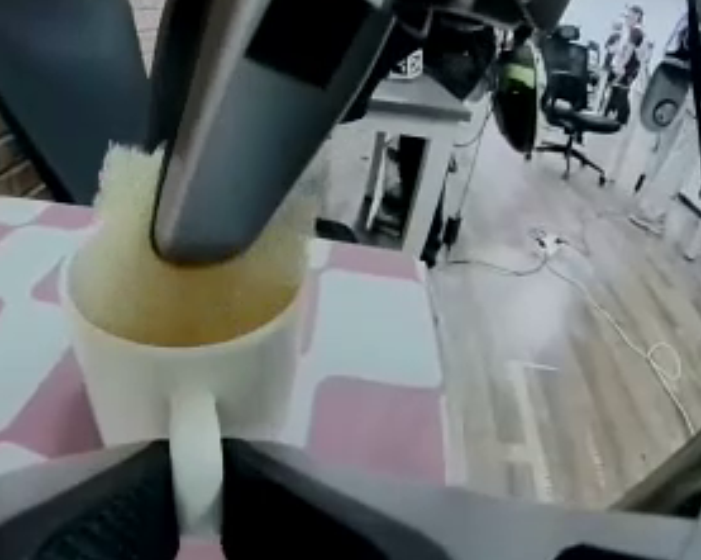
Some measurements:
Say the depth of the cup at (153, 368). Report lengths in centimeters. No need to be exact. Tell me briefly. If something is missing from the image, reply "can't see it".
Answer:
Roughly 10 centimetres from the viewpoint.
